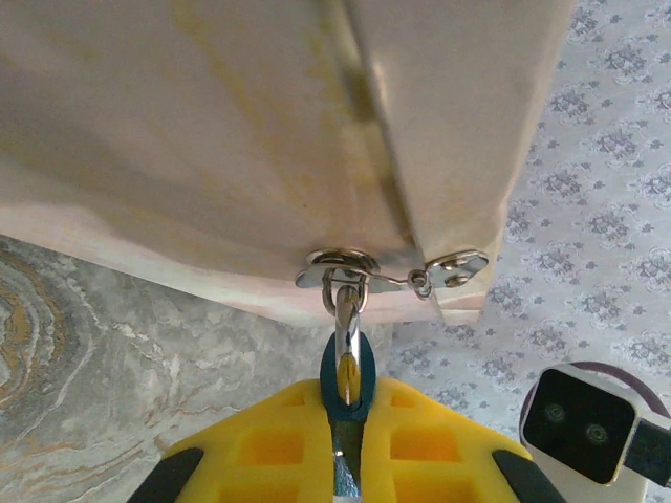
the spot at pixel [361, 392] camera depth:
3.2 inches
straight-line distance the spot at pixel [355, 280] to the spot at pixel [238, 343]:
5.7 inches
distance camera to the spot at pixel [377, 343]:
21.0 inches
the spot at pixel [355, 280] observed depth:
3.3 inches
